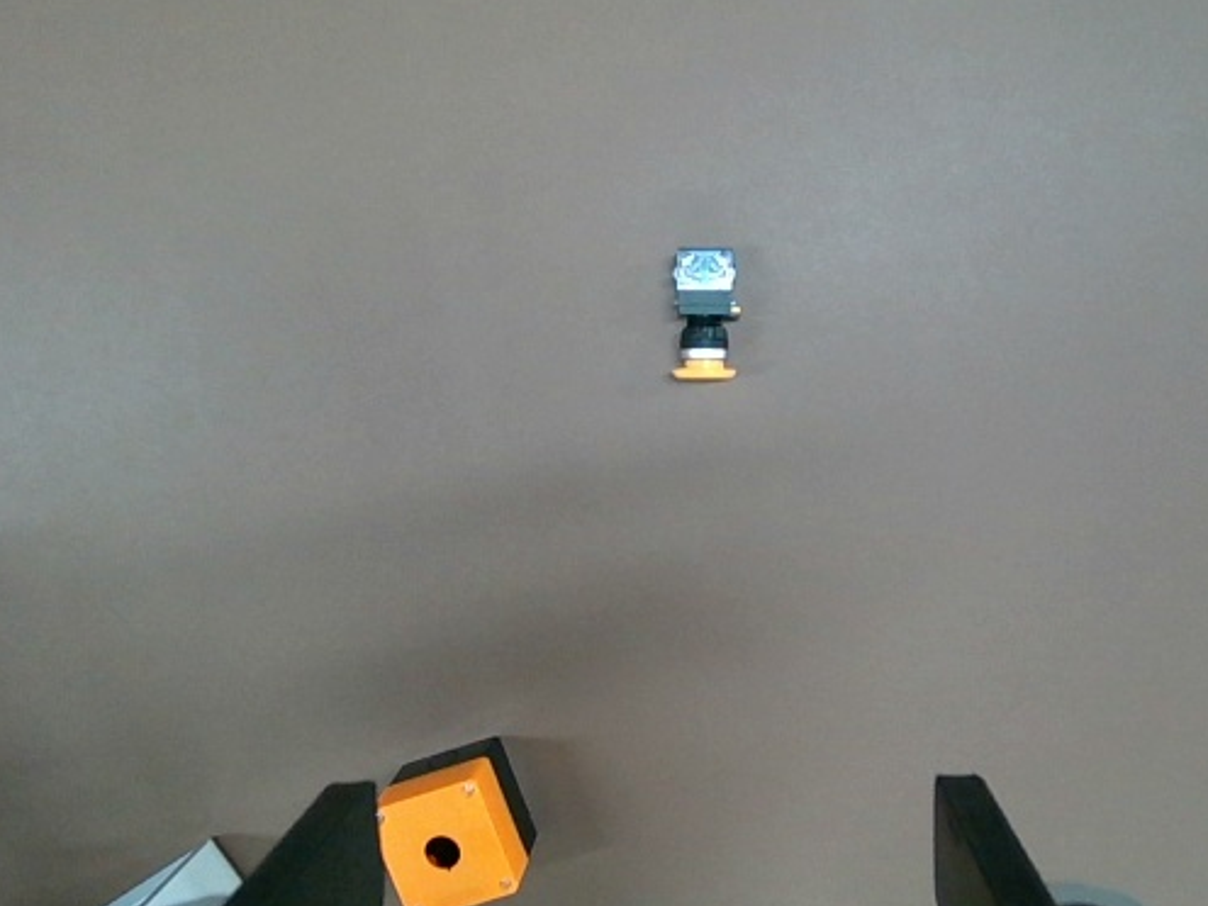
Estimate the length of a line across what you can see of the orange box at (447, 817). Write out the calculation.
True size: about 8.6 cm
Edges: (431, 768), (477, 904)
Apparent size = sqrt((477 - 431)^2 + (904 - 768)^2) = 144 px
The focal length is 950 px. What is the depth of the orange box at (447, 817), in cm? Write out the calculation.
Depth = focal length * true size / apparent size = 950 * 8.6 / 144 = 56.7 cm
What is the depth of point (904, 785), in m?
0.624
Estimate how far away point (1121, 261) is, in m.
0.577
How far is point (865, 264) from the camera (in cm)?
58.0
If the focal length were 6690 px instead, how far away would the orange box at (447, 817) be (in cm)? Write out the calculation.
Depth = focal length * true size / apparent size = 6690 * 8.6 / 144 = 399.5 cm
